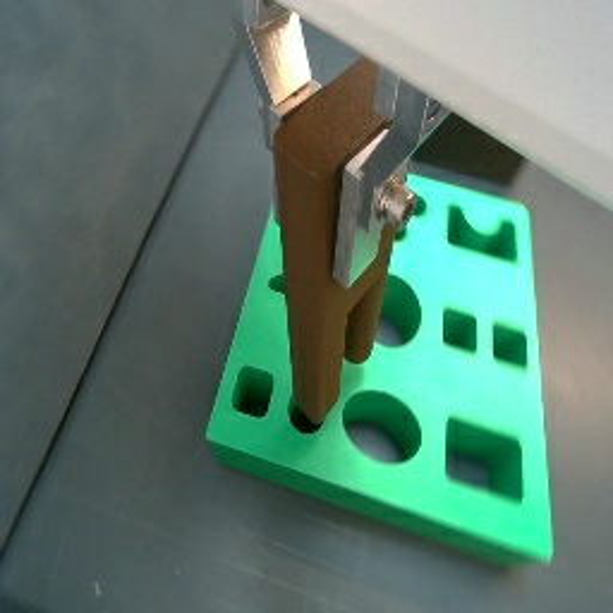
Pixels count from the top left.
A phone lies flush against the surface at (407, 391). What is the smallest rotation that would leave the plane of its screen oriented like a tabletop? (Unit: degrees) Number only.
0
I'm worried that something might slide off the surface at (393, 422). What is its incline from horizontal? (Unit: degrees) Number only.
87
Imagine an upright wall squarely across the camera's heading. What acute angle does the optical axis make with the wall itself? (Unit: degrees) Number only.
32
